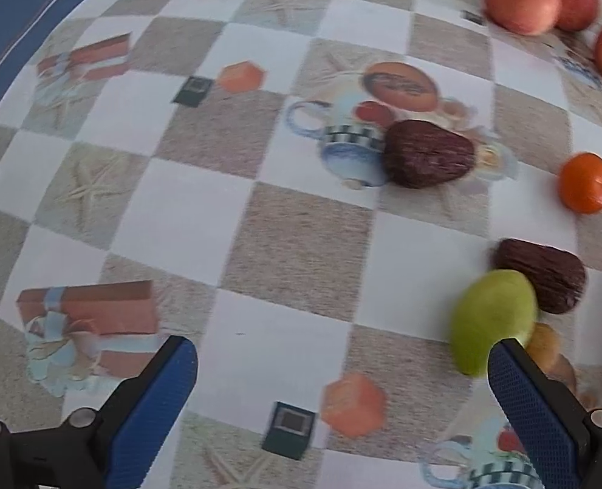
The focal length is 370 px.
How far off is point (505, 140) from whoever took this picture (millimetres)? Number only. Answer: 210
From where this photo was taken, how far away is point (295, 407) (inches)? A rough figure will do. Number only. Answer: 6
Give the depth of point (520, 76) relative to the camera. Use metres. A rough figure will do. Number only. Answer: 0.23
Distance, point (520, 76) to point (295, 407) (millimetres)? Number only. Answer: 270
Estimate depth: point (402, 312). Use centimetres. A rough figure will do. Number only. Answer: 17
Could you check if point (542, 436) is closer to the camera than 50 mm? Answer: no
